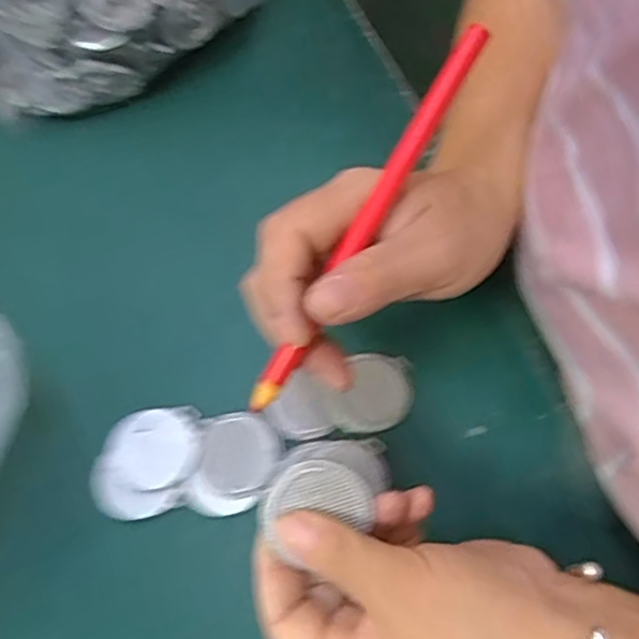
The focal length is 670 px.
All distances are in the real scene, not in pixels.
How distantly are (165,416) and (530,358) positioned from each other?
7.56 inches

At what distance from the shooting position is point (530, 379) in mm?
345

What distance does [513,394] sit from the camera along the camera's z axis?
343 mm

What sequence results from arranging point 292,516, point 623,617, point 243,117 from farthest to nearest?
point 243,117
point 292,516
point 623,617

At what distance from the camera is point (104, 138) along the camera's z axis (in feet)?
1.355

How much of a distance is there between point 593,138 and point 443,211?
6.0 cm

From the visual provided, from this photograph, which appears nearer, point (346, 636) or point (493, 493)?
point (346, 636)

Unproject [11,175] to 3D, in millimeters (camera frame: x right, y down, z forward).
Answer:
(-181, -86, 411)

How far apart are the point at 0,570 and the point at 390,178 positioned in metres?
0.269

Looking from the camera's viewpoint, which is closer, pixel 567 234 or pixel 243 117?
pixel 567 234

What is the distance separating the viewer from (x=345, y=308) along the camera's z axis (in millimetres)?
232

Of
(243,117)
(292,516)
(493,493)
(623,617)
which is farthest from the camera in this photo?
(243,117)

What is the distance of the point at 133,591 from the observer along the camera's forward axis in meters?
0.345

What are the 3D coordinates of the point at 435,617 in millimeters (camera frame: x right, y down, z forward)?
(36, 92, 206)

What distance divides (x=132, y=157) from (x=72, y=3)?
0.309 feet

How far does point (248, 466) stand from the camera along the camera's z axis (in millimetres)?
337

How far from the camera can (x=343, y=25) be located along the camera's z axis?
0.425 metres

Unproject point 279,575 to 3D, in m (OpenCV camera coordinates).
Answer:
(-0.014, 0.095, 0.252)

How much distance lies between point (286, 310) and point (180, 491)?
0.147m

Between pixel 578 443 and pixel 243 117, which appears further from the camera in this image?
pixel 243 117

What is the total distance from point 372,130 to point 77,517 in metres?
0.271

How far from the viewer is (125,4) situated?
13.65 inches

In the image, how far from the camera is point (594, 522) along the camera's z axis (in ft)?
1.051
